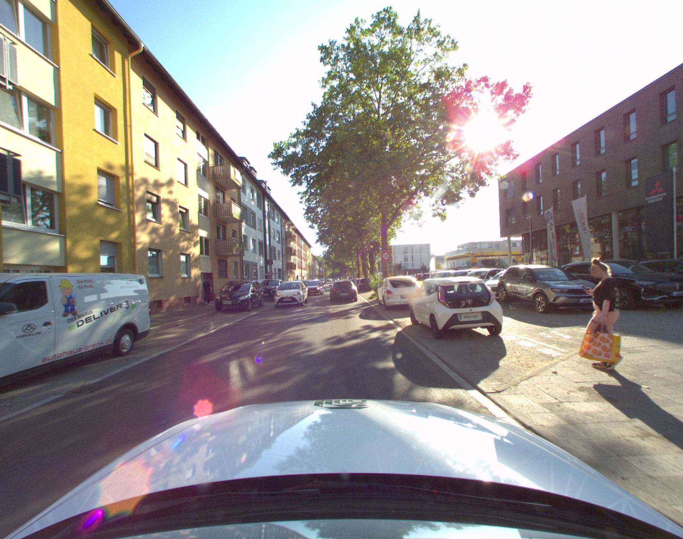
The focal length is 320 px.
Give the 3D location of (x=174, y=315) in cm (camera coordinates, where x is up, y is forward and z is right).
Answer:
(-226, 1591, -836)

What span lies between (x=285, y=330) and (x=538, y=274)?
30.3ft

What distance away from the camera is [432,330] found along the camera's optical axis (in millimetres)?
8319

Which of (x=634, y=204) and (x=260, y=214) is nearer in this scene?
(x=634, y=204)

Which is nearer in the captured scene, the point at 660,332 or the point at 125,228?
the point at 660,332

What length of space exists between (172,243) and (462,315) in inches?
636

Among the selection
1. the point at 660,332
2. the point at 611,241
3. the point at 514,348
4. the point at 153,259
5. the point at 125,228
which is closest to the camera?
the point at 514,348

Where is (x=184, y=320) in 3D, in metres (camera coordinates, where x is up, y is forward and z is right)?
(-2.29, 14.46, -7.15)

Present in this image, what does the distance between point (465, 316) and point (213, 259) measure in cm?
2023

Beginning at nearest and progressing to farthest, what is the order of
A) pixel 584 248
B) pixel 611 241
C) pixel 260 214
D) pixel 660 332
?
1. pixel 660 332
2. pixel 584 248
3. pixel 611 241
4. pixel 260 214

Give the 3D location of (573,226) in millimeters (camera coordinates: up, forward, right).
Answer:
(3820, 29726, 20855)

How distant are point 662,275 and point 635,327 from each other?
4714 mm

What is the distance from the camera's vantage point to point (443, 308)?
7.80 m

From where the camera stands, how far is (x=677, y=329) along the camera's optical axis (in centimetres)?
735

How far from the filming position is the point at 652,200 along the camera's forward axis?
17.1 m

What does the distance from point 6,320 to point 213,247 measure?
19.6 metres

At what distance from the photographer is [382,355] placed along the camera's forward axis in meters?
6.66

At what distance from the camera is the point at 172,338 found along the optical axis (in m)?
10.2

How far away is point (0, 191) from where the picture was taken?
7.52m

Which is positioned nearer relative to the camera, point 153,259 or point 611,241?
point 153,259

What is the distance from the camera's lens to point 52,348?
217 inches

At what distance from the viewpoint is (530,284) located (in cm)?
1176

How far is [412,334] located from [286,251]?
49.3 m
